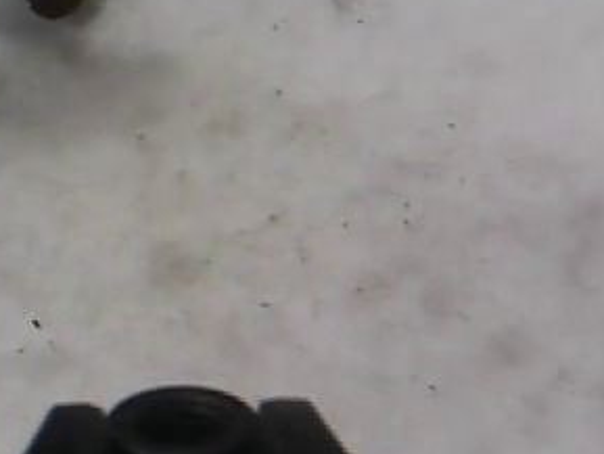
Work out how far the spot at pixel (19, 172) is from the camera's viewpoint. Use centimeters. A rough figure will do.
About 32 cm.
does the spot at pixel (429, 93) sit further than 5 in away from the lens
Yep.
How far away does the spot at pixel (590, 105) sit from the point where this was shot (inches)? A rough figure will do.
About 12 in.
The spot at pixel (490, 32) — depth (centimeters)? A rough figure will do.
About 31 cm.
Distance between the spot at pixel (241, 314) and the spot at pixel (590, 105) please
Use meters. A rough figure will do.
About 0.11 m.
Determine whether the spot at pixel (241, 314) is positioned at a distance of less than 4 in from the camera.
Nope.
